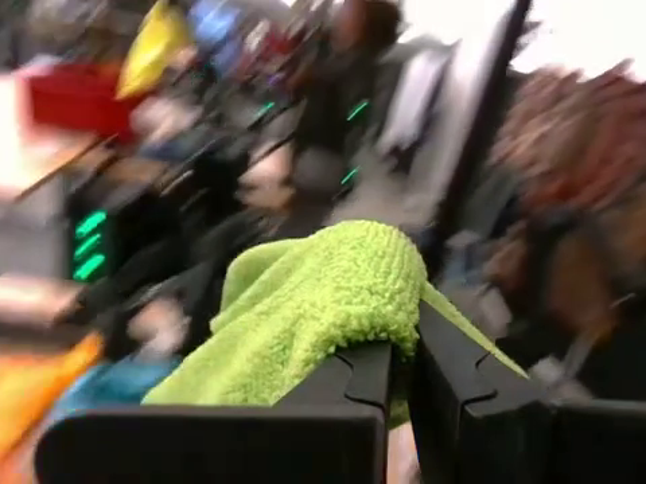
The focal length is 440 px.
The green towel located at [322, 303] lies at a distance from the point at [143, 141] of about 2.022 m.
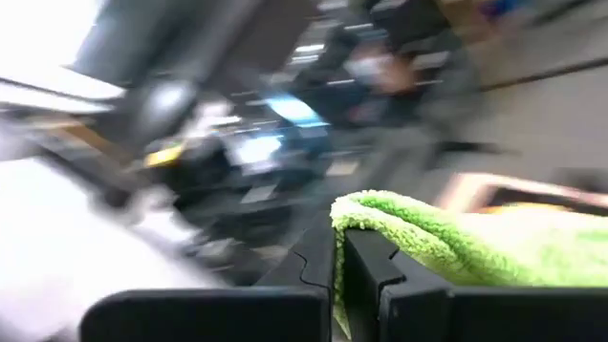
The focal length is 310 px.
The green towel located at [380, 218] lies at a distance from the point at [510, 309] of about 0.059 m.
